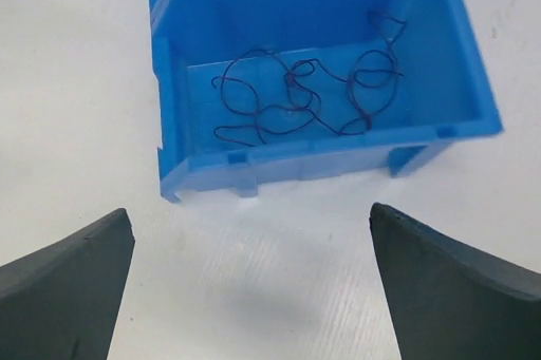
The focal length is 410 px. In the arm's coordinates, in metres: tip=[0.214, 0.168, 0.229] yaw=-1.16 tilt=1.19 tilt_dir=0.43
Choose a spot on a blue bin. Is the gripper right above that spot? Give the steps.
Blue bin: pixel (299, 8)
Where the gripper would land: (270, 260)
Gap right in the image ≈ 0.029 m
Gap up in the image ≈ 0.197 m
Image right, in the arm's axes = (cos(yaw), sin(yaw)) = (cos(-1.16), sin(-1.16)) = (0.399, -0.917)
Image up, in the arm's axes = (-sin(yaw), cos(yaw)) = (0.917, 0.399)
Move = gap right × image right + gap up × image up = 0.029 × (0.399, -0.917) + 0.197 × (0.917, 0.399) = (0.192, 0.052) m
Target = tip + move = (0.214, 0.168) + (0.192, 0.052) = (0.406, 0.220) m
Distance to move = √(0.192² + 0.052²) = 0.199 m
Lined up (within 0.02 m)? 0.199 ≥ 0.02, so no
